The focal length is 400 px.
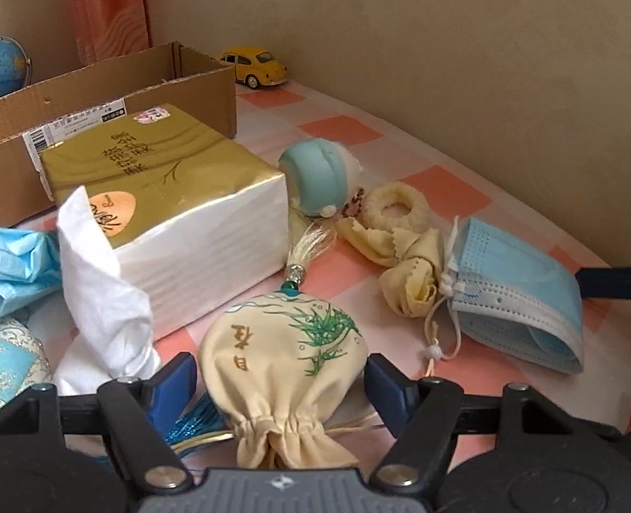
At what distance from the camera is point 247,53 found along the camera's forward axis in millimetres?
403

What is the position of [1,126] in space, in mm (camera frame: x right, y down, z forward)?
(-287, -125, 266)

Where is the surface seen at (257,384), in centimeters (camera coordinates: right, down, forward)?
(-1.9, 4.2, 12.6)

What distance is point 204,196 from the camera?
6.01 inches

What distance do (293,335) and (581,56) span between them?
25.2 cm

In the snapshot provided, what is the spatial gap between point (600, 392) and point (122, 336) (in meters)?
0.210

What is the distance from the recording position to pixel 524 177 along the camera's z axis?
0.271m

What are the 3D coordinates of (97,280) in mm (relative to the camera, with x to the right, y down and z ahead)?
(-62, 7, 100)

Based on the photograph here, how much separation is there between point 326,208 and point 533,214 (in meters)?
0.159

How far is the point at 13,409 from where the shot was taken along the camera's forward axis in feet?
0.221

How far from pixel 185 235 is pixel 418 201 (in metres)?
0.144

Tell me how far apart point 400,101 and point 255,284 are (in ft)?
0.779

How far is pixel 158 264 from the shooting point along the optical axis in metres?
0.146

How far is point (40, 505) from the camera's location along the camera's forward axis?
0.041 m

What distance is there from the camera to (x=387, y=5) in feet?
0.968

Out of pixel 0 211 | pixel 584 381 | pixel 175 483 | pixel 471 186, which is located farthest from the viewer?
pixel 471 186

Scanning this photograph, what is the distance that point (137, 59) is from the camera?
327mm

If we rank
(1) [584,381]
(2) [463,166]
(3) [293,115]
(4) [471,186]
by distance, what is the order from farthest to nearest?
(3) [293,115]
(2) [463,166]
(4) [471,186]
(1) [584,381]

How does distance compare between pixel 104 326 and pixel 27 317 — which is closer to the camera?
pixel 104 326

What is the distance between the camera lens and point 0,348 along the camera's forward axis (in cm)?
13.1

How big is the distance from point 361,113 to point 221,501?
1.201 ft

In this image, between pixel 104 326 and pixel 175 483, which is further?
pixel 104 326

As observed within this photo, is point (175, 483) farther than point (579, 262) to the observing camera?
No
